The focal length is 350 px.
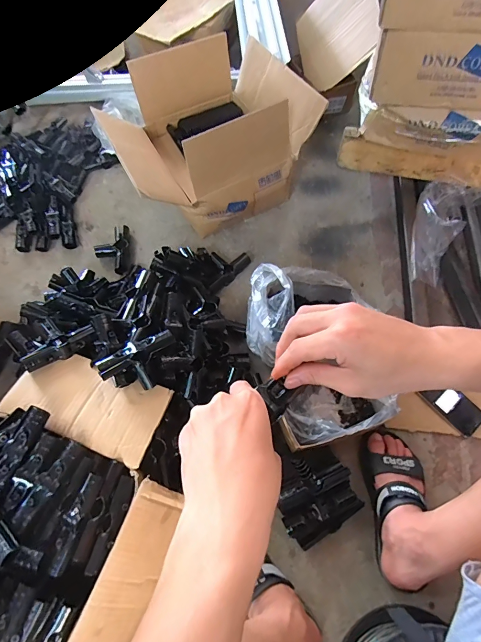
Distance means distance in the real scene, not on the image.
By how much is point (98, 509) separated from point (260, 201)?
29.78 inches

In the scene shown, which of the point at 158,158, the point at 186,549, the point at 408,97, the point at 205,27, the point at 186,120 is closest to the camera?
the point at 186,549

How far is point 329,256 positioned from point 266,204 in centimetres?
21.8

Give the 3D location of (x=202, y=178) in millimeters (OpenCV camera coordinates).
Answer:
(-84, -319, 793)

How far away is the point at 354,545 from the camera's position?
61.6 cm

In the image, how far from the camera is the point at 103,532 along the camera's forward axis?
0.510m

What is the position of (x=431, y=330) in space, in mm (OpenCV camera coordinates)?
(164, 8, 304)

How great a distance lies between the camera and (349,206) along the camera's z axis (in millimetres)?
989

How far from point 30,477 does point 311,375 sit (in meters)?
0.463

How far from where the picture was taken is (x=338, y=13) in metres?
1.079

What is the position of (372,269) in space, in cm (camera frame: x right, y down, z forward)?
(33.7, -13.2, 90.0)

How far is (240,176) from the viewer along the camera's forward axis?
2.750ft

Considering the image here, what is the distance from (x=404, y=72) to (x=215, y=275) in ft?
1.864

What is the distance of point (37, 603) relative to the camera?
45.8cm

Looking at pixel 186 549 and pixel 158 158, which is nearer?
pixel 186 549

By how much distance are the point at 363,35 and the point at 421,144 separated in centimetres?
40.4

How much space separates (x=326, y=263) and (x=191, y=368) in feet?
1.580

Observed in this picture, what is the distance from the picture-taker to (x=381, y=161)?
92.9 cm

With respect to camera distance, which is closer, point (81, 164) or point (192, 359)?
point (192, 359)

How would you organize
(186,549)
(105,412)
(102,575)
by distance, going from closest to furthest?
(186,549) < (102,575) < (105,412)

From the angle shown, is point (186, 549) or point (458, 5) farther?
point (458, 5)

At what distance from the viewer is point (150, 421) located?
59.2 cm

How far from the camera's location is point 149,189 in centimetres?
74.0
